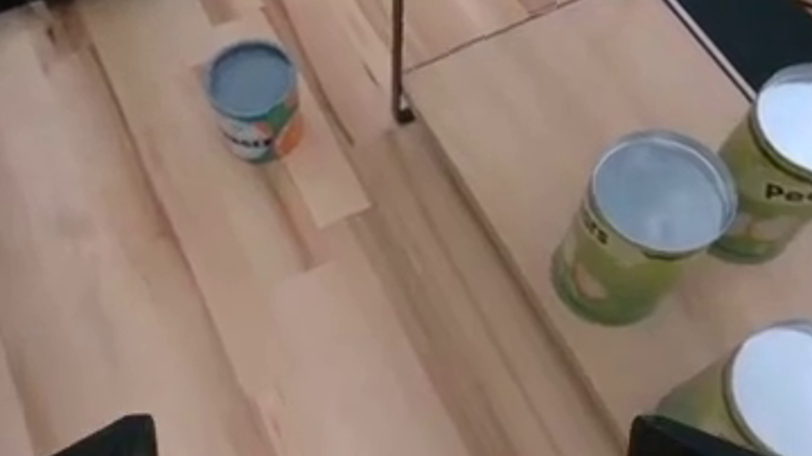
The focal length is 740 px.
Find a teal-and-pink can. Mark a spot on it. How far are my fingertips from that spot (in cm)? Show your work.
Where the fingertips would meet: at (408, 444), depth ≈ 10.9 cm
Teal-and-pink can: at (253, 93), depth ≈ 50.2 cm
Ahead = object depth - fingertip depth = 50.2 - 10.9 = 39.3 cm
Right of the fingertips ≈ -6.7 cm
Down from the fingertips ≈ -17.2 cm
Total distance = √(ahead² + right² + down²) = √(39.3² + (-6.7)² + (-17.2)²) = 43.4 cm
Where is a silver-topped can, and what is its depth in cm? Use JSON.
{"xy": [788, 398], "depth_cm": 31.6}
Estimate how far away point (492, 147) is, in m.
0.485
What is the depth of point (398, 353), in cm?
48.4
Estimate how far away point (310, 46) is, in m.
0.581
